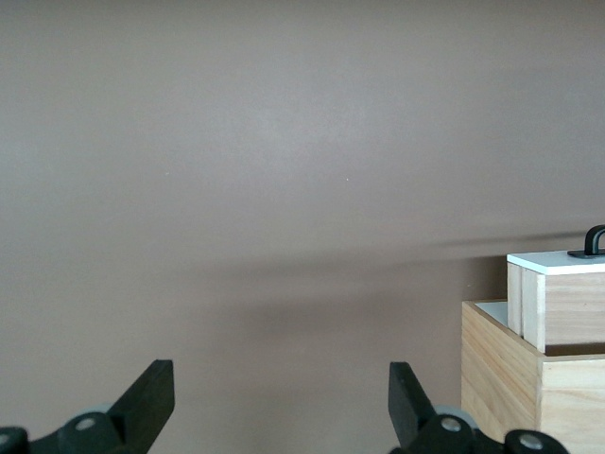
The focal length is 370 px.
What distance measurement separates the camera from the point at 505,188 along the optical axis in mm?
555

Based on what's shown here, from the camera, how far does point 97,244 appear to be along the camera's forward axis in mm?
564

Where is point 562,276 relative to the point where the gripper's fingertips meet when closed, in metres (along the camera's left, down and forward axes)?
(-0.295, -0.012, 0.237)

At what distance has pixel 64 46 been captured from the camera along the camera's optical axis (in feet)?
1.712

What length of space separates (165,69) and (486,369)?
623 mm

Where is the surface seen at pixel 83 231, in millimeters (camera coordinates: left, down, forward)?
(342, 0, 561)

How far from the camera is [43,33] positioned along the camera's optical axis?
0.519m

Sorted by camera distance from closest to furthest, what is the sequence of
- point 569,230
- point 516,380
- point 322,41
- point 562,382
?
point 562,382
point 516,380
point 322,41
point 569,230

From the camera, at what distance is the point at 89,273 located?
0.571 metres

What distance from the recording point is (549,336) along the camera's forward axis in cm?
41.4

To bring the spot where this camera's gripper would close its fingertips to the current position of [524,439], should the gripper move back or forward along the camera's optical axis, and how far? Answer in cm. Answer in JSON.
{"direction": "back", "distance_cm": 6.9}

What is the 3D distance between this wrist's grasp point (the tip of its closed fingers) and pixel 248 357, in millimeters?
456

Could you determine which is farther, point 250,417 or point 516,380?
point 250,417

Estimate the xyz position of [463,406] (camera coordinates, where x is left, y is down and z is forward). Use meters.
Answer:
(-0.255, 0.282, 0.585)

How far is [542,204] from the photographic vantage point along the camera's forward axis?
0.558 m

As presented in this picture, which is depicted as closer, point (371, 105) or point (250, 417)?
point (371, 105)

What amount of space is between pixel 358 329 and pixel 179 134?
1.335 ft

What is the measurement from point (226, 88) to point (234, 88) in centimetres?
1.2

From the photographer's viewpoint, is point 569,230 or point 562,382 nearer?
point 562,382

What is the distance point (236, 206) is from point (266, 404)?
0.328 meters

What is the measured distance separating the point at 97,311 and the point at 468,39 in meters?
0.697

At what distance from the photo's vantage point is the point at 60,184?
55.1cm

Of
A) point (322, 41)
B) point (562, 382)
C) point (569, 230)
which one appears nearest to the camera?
point (562, 382)

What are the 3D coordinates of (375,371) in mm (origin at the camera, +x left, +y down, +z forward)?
(-114, 227, 593)

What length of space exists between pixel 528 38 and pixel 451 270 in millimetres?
356

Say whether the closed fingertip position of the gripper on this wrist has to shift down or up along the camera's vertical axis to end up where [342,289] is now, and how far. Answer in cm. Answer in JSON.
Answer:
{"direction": "down", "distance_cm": 3.0}

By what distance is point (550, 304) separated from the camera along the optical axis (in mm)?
406
